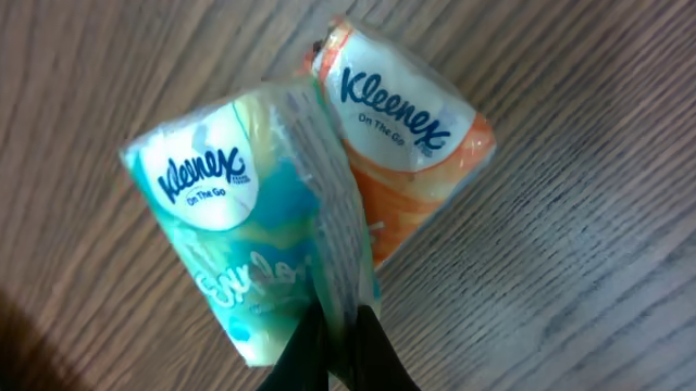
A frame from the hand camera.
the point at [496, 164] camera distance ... 4.5 inches
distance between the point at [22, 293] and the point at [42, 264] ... 1.0 inches
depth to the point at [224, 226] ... 3.1 inches
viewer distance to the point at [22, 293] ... 6.7 inches
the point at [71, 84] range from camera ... 5.1 inches
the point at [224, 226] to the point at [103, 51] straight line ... 3.7 inches
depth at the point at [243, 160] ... 2.9 inches
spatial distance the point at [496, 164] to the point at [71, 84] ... 6.1 inches
